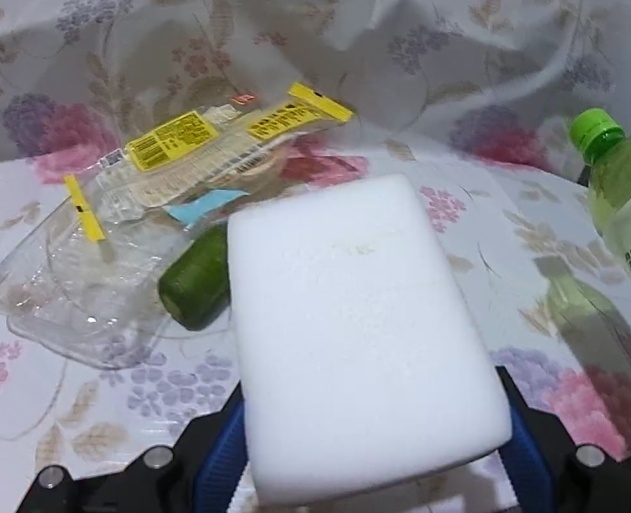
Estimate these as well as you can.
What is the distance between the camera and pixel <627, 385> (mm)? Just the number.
187

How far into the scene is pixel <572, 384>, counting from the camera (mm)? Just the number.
192

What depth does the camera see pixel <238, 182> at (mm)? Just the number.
267

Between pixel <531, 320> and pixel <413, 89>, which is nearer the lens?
pixel <531, 320>

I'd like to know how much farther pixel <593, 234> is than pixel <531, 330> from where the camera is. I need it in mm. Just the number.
84

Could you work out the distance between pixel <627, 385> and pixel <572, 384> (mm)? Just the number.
48

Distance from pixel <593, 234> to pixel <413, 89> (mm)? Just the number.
231

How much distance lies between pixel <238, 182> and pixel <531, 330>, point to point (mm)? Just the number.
220

